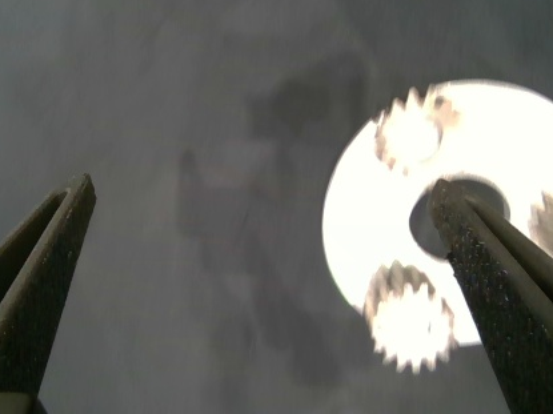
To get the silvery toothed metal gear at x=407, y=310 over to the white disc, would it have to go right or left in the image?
right
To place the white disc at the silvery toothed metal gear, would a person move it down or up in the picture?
down
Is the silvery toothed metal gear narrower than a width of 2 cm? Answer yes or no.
no
